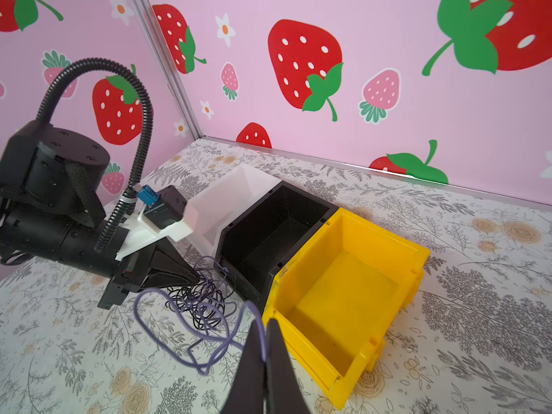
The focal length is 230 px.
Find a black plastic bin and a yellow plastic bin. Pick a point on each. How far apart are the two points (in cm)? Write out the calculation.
Black plastic bin: pixel (273, 229), depth: about 43.7 cm
Yellow plastic bin: pixel (348, 279), depth: about 34.3 cm
Difference in the image plane: about 12.4 cm
Depth difference = 43.7 - 34.3 = 9.4 cm
Distance = sqrt(difference in the image plane^2 + depth difference^2) = sqrt(12.4^2 + 9.4^2) = 15.6 cm
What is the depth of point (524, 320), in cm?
26.4
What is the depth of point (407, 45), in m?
0.373
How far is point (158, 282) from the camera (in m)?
0.274
